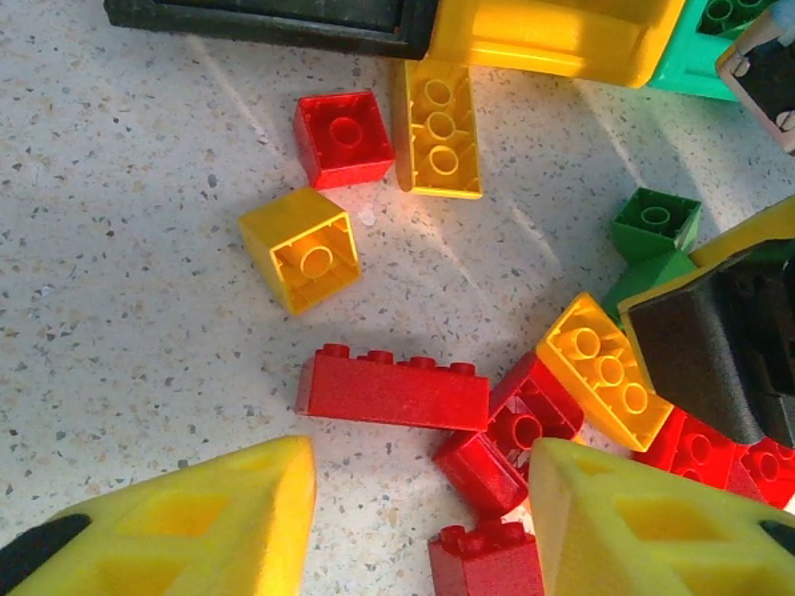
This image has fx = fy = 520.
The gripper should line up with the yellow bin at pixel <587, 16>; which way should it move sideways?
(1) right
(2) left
1

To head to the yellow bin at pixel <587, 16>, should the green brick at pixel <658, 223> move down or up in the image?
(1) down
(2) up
2

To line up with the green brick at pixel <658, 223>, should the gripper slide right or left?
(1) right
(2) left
1

